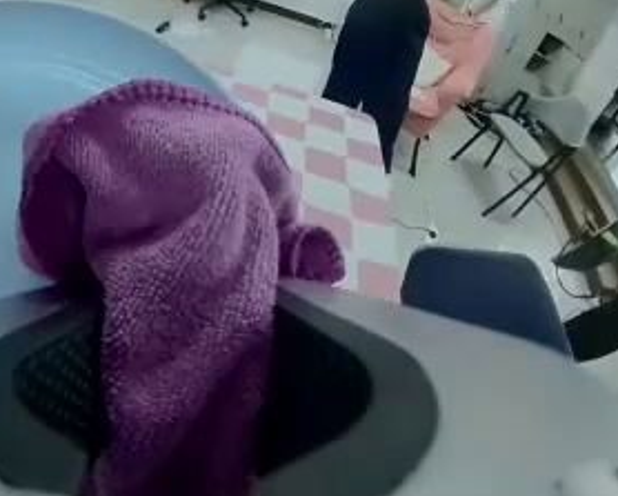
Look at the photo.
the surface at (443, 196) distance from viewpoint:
216.9 centimeters
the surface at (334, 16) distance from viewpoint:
282.0 centimeters
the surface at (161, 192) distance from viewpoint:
8.1 centimeters
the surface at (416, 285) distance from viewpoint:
83.9 centimeters
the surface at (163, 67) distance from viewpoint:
11.0 centimeters
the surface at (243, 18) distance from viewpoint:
240.6 centimeters
